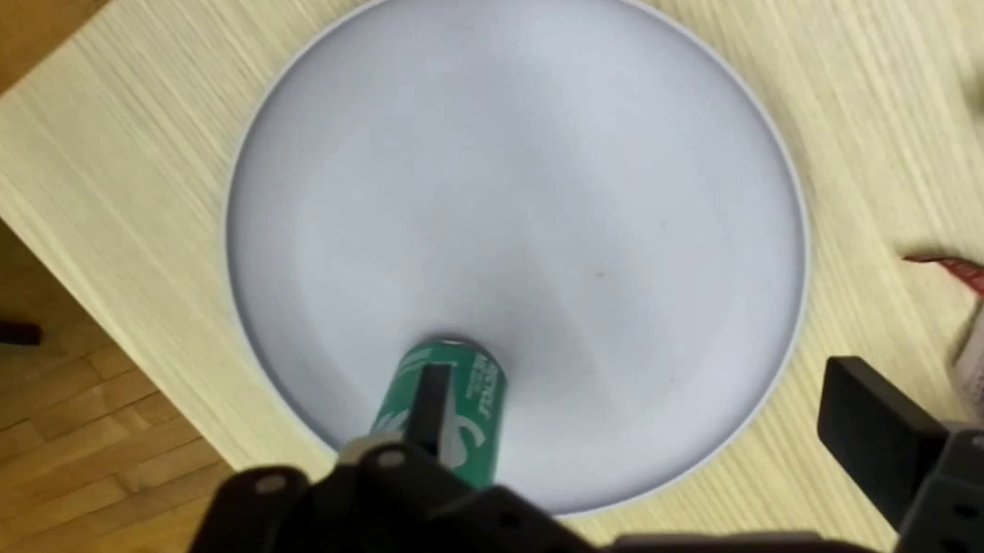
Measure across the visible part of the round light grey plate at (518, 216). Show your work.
Actual span ≈ 25.8 cm
Edge pixels: (241, 147), (798, 319)
Apparent span = √((798 − 241)² + (319 − 147)²) = 583 px
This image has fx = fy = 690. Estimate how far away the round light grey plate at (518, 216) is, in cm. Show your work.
Depth = focal length × actual span / apparent span = 690 × 25.8 / 583 = 30.5 cm
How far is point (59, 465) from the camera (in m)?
1.313
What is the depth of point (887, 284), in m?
0.308
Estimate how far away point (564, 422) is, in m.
0.350
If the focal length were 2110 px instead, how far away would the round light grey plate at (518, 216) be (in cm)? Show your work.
Depth = focal length × actual span / apparent span = 2110 × 25.8 / 583 = 93.4 cm
